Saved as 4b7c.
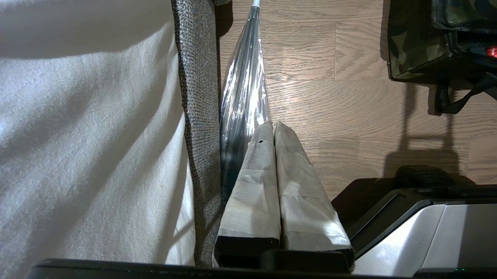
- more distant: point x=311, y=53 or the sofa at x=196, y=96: point x=311, y=53
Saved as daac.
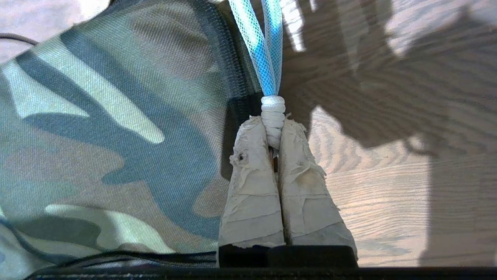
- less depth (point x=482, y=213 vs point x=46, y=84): point x=46, y=84
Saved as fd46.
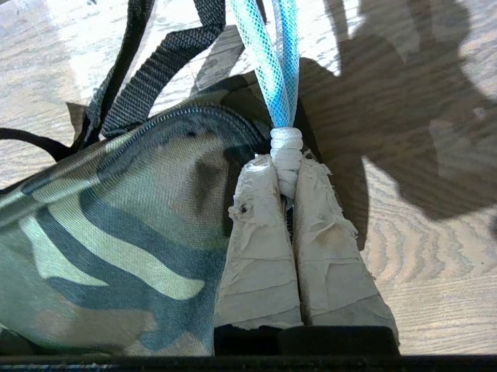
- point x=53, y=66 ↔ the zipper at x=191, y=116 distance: 26.2 centimetres
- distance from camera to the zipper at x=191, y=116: 13.3 centimetres
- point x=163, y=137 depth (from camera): 13.9 centimetres
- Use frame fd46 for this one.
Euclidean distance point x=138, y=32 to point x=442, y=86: 25.2 centimetres
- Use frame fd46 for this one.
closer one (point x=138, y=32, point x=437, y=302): point x=138, y=32
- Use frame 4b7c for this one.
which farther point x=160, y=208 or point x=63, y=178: point x=160, y=208
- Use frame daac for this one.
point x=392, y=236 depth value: 39.6 centimetres
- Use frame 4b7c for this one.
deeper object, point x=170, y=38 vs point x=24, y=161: point x=170, y=38
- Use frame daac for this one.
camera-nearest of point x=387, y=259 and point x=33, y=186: point x=33, y=186
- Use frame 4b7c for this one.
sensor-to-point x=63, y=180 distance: 12.4 centimetres
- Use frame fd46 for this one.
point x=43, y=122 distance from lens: 34.9 centimetres
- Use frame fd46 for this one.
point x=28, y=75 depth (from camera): 33.0 centimetres
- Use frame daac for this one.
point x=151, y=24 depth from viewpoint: 11.6 centimetres
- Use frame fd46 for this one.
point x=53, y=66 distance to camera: 31.9 centimetres
